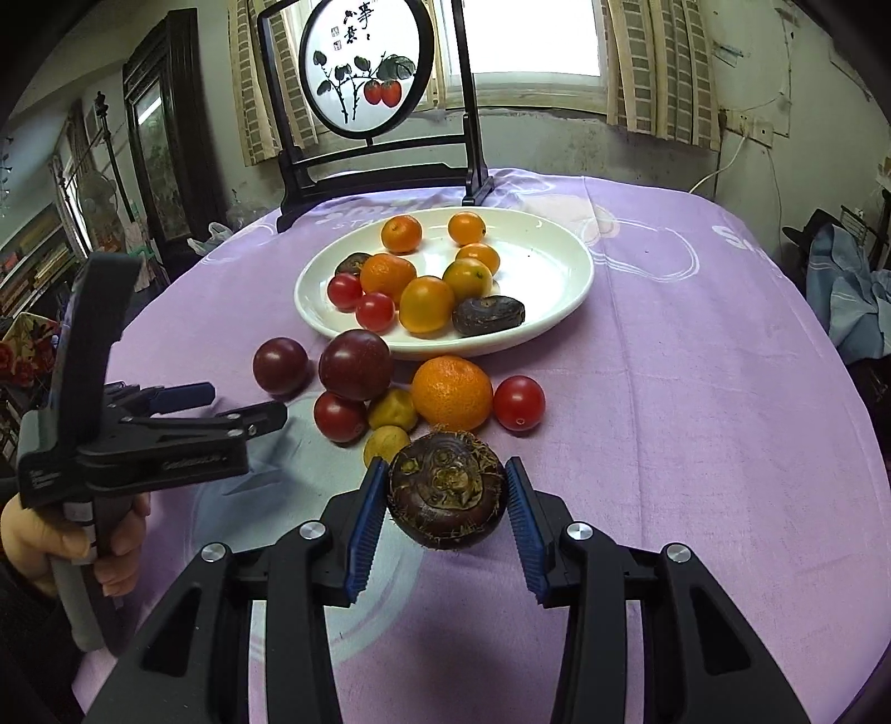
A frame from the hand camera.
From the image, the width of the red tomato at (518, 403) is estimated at 2.7 centimetres.
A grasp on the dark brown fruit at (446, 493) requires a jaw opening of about 3.9 centimetres.
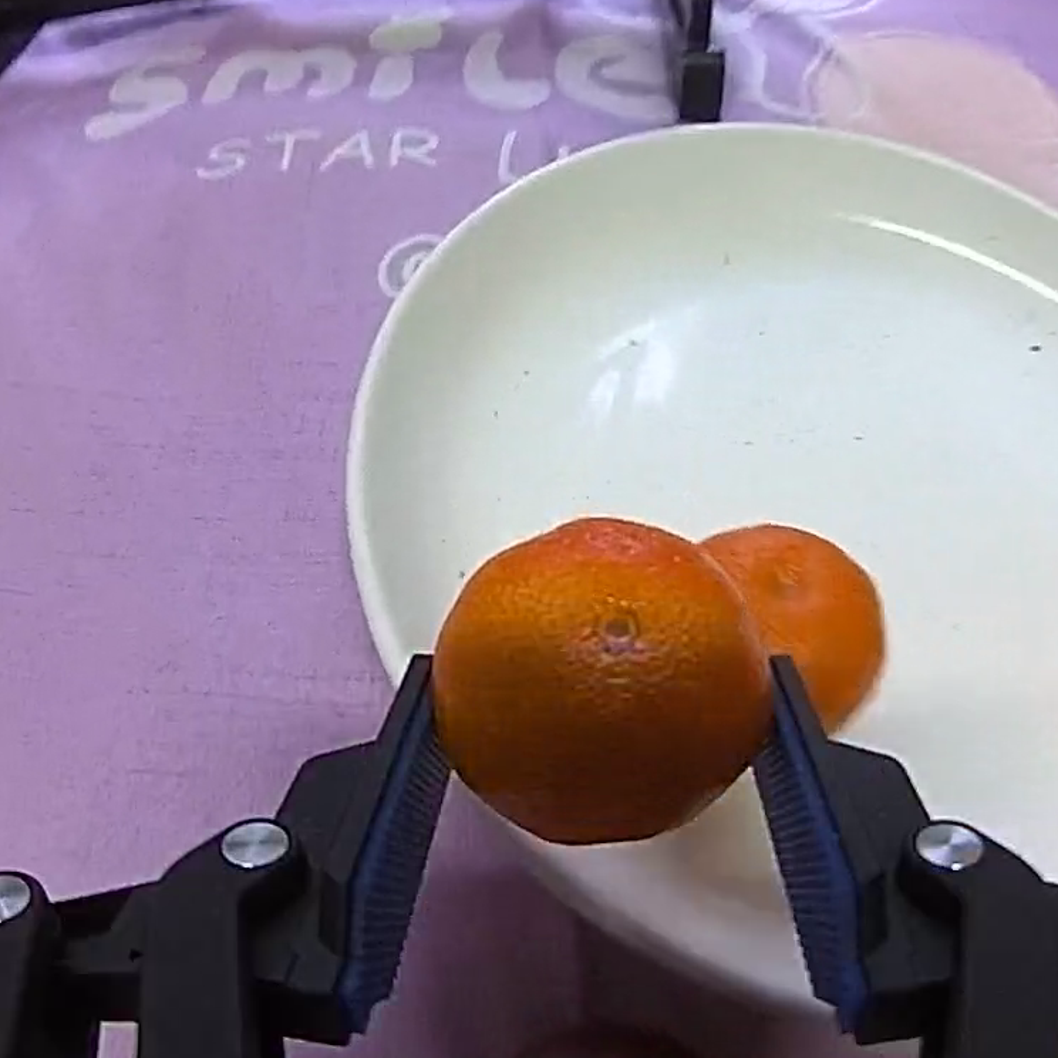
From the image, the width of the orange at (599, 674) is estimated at 4.0 centimetres.
